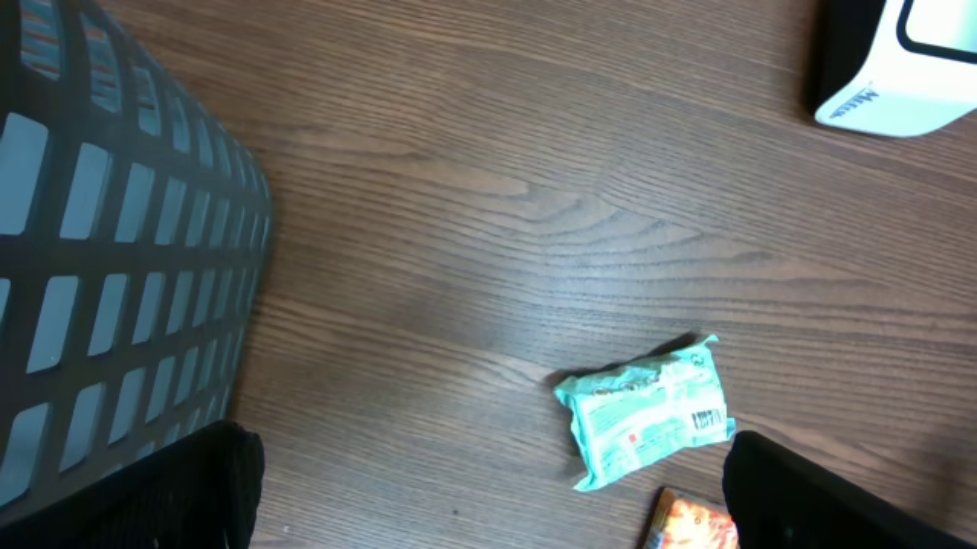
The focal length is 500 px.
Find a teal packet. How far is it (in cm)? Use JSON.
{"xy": [646, 406], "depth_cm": 33.3}
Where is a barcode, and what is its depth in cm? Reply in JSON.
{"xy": [707, 418], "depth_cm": 34.3}
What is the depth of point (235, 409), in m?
0.339
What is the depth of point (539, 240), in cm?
35.5
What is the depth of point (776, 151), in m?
0.368
